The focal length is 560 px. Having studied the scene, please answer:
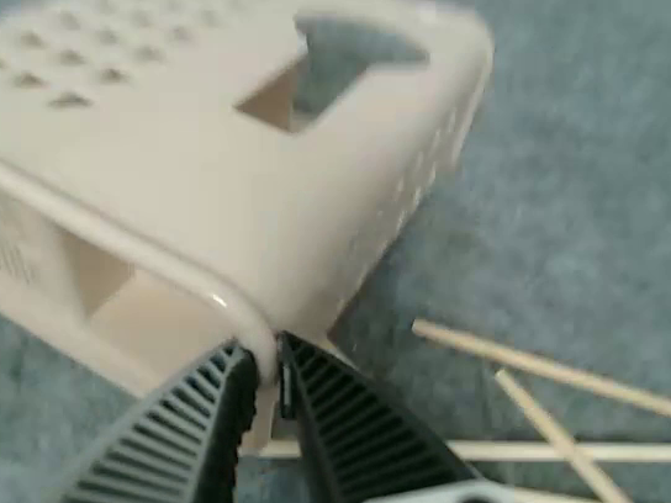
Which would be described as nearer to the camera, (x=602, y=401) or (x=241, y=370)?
(x=241, y=370)

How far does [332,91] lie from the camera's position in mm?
290

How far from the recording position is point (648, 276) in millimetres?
252

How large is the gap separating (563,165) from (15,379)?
0.258 metres

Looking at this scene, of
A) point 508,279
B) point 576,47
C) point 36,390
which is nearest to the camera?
point 36,390

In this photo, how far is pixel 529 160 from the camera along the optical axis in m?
0.279

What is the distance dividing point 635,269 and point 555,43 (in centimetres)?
14.7

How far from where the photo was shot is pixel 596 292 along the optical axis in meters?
0.245

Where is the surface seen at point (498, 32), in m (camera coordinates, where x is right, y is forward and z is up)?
(0.094, 0.327, 0.126)

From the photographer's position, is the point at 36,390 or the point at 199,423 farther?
the point at 36,390

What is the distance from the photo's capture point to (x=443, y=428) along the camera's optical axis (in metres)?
0.209

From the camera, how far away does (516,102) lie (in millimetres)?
298

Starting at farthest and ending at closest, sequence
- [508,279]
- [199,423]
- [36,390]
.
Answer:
[508,279] → [36,390] → [199,423]

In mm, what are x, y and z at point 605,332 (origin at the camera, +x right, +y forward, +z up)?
(112, 236, -33)

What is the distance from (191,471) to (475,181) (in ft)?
0.707

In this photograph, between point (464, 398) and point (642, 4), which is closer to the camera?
point (464, 398)

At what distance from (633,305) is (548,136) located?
95 mm

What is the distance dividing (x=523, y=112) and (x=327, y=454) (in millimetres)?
251

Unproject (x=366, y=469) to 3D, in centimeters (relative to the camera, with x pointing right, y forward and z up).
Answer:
(0.5, 8.5, -3.3)

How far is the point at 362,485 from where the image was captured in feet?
0.269

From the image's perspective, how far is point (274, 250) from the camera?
0.129 m

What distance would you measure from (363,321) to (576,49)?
21.4 centimetres

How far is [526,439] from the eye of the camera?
21.0 cm
